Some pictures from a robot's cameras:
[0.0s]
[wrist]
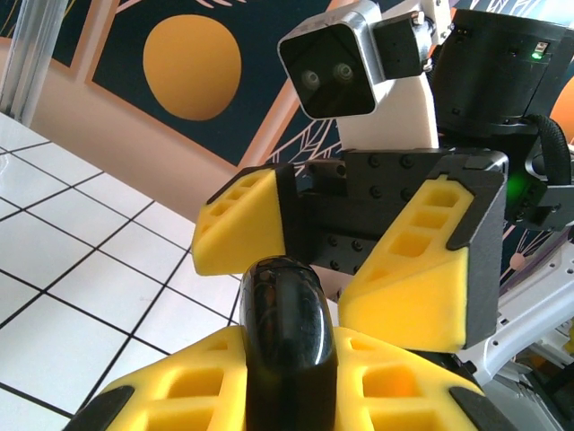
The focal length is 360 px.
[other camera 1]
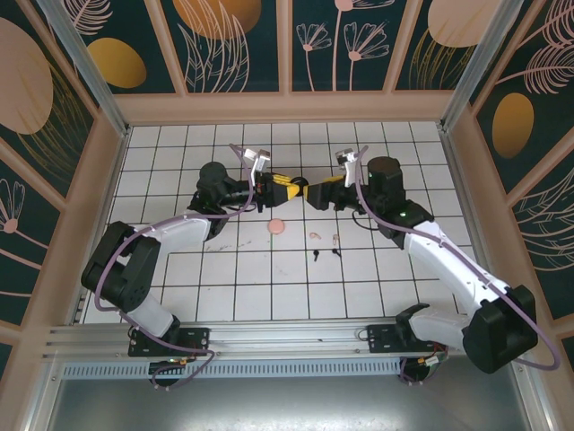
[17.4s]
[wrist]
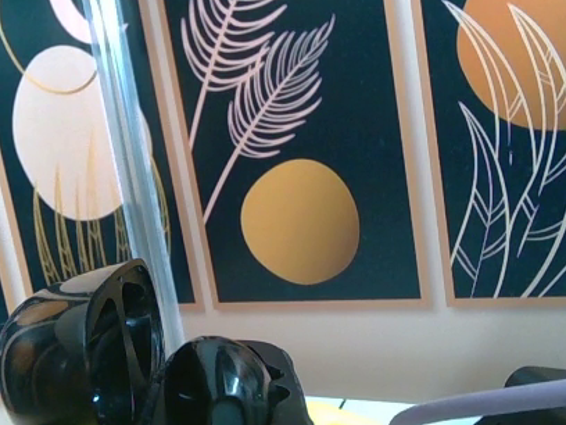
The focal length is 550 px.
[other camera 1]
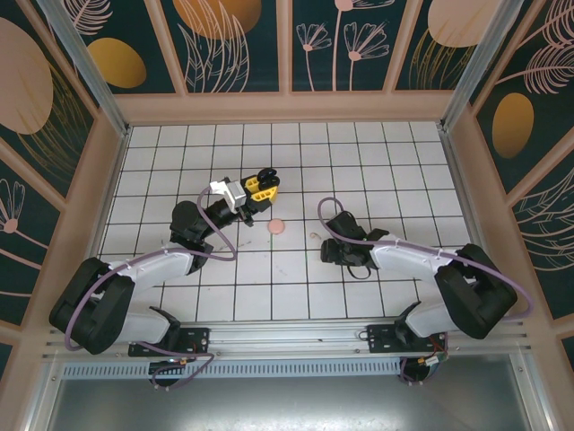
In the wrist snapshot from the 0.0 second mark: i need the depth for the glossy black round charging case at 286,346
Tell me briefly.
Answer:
0.070 m or so.
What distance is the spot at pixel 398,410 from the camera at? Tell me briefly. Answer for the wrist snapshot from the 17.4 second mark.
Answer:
0.673 m from the camera.
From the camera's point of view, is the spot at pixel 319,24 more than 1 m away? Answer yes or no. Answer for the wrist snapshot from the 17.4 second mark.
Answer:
no
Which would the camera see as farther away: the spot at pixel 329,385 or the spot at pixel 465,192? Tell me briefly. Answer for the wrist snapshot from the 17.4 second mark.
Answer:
The spot at pixel 329,385 is the more distant one.
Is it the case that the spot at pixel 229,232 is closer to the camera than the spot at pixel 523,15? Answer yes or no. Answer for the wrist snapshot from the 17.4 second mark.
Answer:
no
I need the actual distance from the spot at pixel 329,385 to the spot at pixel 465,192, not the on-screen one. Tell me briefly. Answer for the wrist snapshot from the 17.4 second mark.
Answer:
My estimate is 0.336 m.
